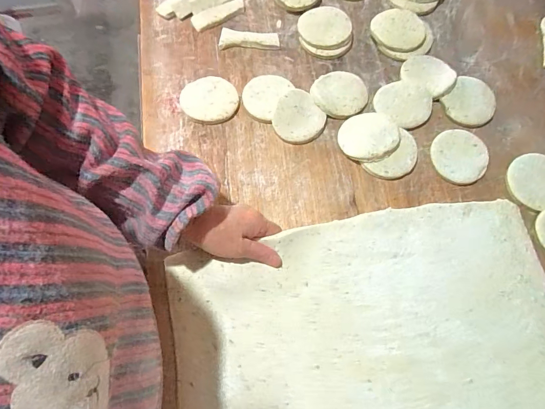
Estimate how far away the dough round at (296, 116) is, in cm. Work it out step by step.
Edge pixels: (280, 97), (314, 139)
Real size ≈ 7.4 cm
Apparent size = √((314 − 280)² + (139 − 97)²) = 54 px
Focal length ≈ 360 px
Depth = focal length × real size / apparent size = 360 × 7.4 / 54 = 49.3 cm
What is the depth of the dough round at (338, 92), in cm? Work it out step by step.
Edge pixels: (309, 92), (368, 92)
Real size ≈ 8.4 cm
Apparent size = 368 − 309 = 59 px
Depth = focal length × real size / apparent size = 360 × 8.4 / 59 = 51.3 cm
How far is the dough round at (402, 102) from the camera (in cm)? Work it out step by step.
Edge pixels: (380, 87), (428, 118)
Real size ≈ 8.0 cm
Apparent size = √((428 − 380)² + (118 − 87)²) = 57 px
Depth = focal length × real size / apparent size = 360 × 8.0 / 57 = 50.5 cm
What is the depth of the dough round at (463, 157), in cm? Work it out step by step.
Edge pixels: (430, 157), (489, 157)
Real size ≈ 7.8 cm
Apparent size = 489 − 430 = 59 px
Depth = focal length × real size / apparent size = 360 × 7.8 / 59 = 47.6 cm
